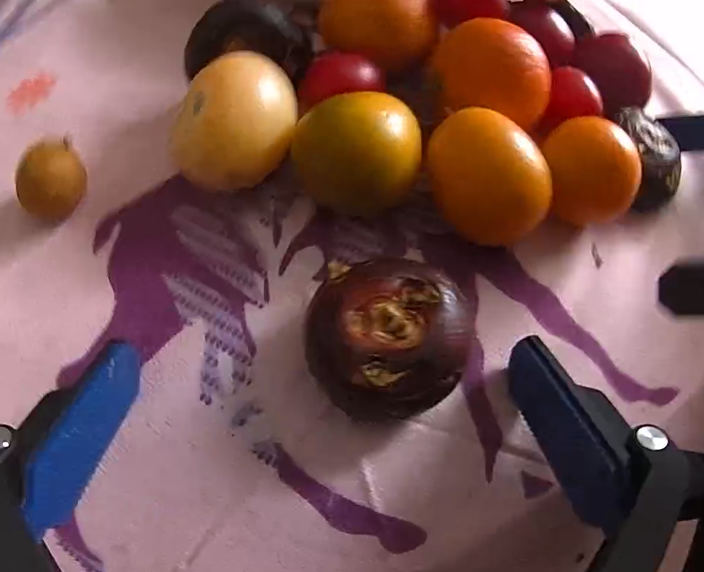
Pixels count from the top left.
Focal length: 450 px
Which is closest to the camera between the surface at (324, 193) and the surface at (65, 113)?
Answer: The surface at (324, 193)
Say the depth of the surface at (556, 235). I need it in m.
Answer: 0.138 m
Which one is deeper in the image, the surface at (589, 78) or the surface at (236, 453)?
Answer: The surface at (589, 78)
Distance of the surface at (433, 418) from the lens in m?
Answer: 0.111 m
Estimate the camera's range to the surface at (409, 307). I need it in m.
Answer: 0.102 m
